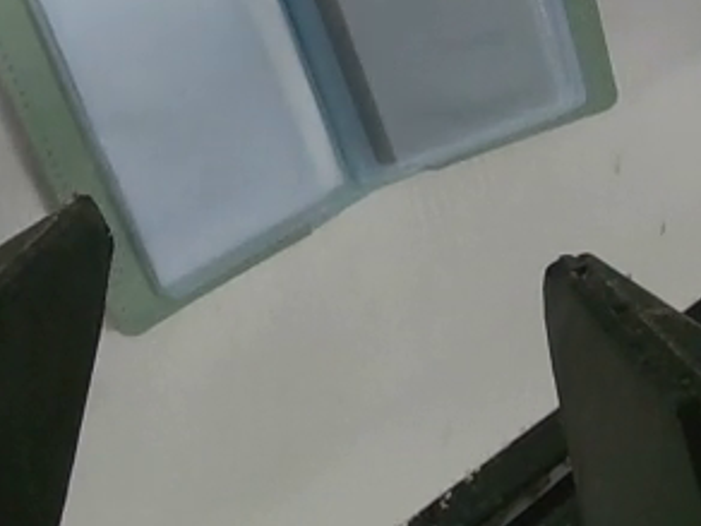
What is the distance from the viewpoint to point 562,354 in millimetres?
138

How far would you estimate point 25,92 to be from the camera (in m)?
0.214

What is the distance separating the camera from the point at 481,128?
24.2 cm

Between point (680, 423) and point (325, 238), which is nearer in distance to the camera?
point (680, 423)

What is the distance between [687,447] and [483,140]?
165 mm

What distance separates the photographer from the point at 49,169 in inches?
8.66

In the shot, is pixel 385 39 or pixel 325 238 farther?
pixel 325 238

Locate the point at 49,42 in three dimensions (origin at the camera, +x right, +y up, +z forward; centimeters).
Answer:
(-7.0, 5.1, 21.5)

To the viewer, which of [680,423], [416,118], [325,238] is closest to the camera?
[680,423]

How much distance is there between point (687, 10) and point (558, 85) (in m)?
0.136

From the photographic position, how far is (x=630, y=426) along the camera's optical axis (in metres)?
0.106

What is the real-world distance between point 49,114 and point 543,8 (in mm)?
122

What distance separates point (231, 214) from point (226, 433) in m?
0.059

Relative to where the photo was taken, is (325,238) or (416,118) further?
(325,238)

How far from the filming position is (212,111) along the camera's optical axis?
239 millimetres

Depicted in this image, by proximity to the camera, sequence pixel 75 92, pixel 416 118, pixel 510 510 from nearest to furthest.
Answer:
pixel 75 92 → pixel 416 118 → pixel 510 510

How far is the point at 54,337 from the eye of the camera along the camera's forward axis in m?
0.129

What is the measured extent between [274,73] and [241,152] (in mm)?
23

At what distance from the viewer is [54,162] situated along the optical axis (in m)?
0.220

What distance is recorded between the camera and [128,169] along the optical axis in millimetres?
230

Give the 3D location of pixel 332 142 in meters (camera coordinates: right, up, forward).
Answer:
(-0.005, 0.034, 0.260)

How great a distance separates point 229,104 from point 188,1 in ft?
0.093

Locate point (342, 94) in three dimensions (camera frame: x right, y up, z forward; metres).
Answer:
(-0.002, 0.046, 0.252)
